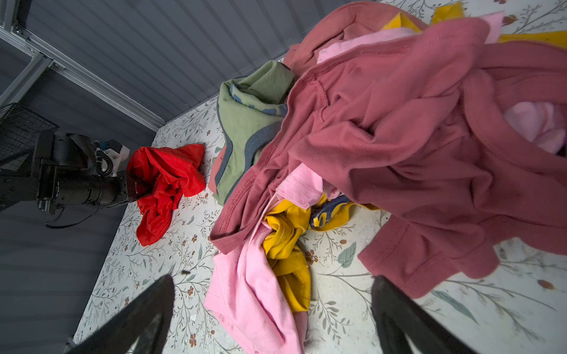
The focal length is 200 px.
jaw tip to the light-pink garment at pixel (245, 299) distance (cm):
17.9
